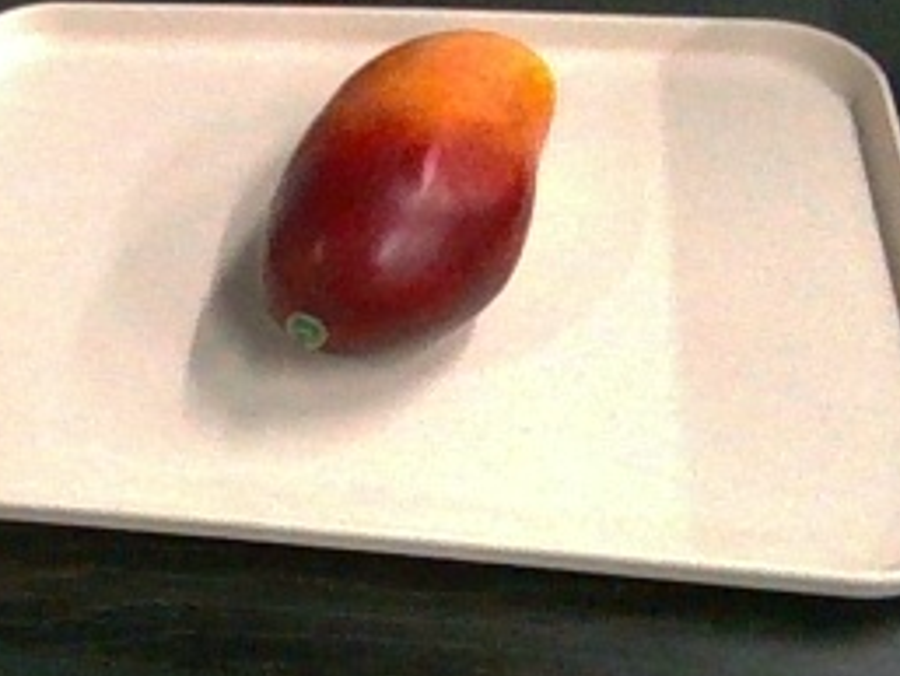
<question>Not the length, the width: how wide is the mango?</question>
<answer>63 mm.</answer>
